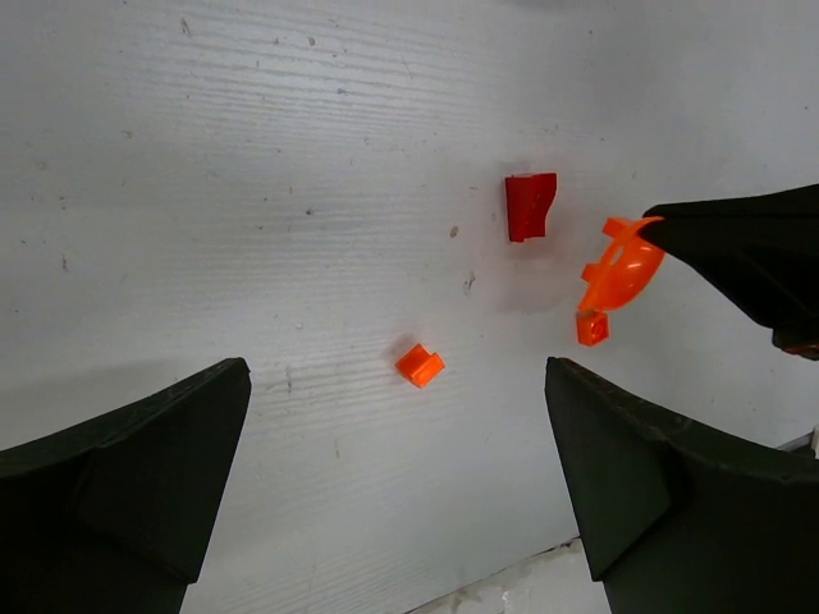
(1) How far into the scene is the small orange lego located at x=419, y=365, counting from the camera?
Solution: Approximately 23 centimeters.
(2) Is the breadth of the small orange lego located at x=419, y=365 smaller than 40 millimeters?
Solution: yes
